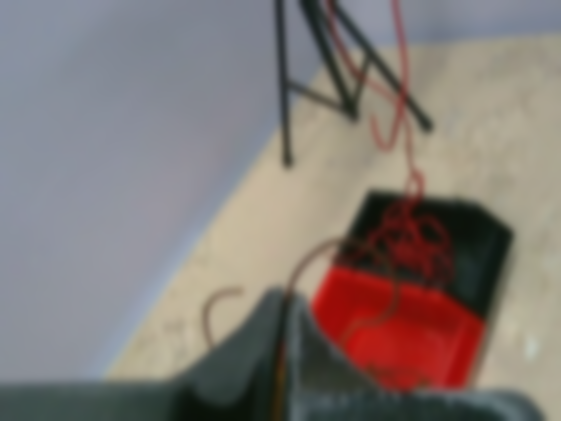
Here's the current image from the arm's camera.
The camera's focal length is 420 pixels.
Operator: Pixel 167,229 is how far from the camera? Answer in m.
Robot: 0.770 m
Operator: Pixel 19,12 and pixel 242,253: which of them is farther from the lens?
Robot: Pixel 242,253
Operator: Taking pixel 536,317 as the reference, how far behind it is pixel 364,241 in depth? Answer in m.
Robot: 0.109 m
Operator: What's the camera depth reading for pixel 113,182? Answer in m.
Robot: 0.691 m
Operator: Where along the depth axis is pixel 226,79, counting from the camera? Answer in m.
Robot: 0.822 m
